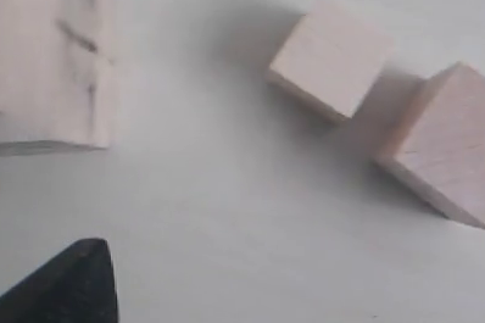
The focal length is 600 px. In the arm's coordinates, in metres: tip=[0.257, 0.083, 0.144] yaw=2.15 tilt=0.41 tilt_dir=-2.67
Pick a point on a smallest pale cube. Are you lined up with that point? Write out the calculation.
Smallest pale cube: at (332, 59)
Spot straight below the gripper: (283, 197)
Offset right in the image ~ 0.017 m
Offset up in the image ~ 0.061 m
Image right, in the arm's axes = (cos(yaw), sin(yaw)) = (cos(2.15), sin(2.15)) = (-0.547, 0.837)
Image up, in the arm's axes = (-sin(yaw), cos(yaw)) = (-0.837, -0.547)
Move = offset right * image right + offset up * image up = 0.017 * (-0.547, 0.837) + 0.061 * (-0.837, -0.547) = (-0.060, -0.019) m
Goal = tip + move = (0.257, 0.083) + (-0.060, -0.019) = (0.197, 0.064) m
Distance to move = sqrt((-0.060)**2 + (-0.019)**2) = 0.063 m
Lined up (within 0.02 m)? 0.063 >= 0.02, so no
